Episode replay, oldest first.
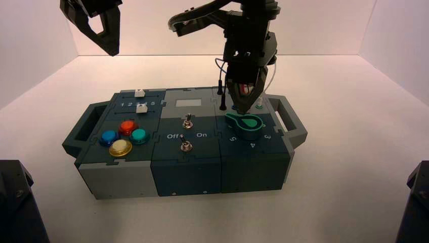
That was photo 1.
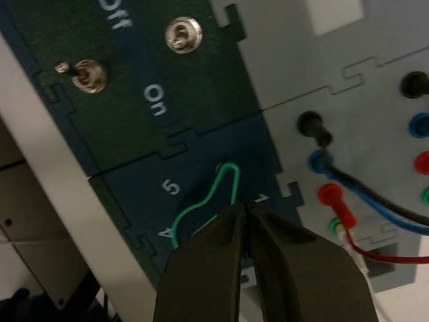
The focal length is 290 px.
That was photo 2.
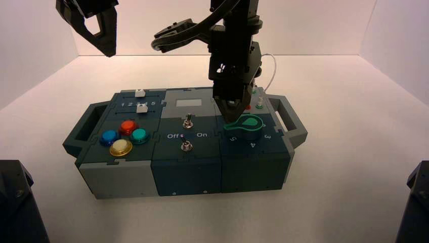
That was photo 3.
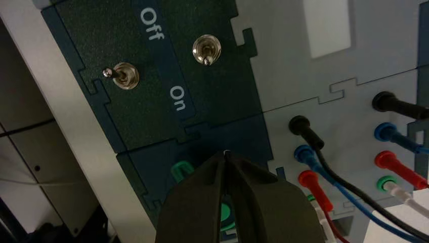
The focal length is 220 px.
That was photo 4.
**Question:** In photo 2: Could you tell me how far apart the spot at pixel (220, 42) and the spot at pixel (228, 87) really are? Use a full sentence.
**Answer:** The Euclidean distance from the spot at pixel (220, 42) to the spot at pixel (228, 87) measures 0.9 in.

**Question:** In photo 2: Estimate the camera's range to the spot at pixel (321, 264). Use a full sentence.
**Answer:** The range from the camera to the spot at pixel (321, 264) is 2.9 in.

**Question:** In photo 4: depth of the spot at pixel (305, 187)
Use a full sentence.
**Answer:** Relative to the camera, the spot at pixel (305, 187) sits at a depth of 6.4 in.

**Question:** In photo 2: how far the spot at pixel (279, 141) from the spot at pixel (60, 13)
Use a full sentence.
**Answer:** Measured point to point, the spot at pixel (279, 141) and the spot at pixel (60, 13) are 5.0 in apart.

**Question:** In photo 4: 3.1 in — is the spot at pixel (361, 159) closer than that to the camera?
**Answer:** no

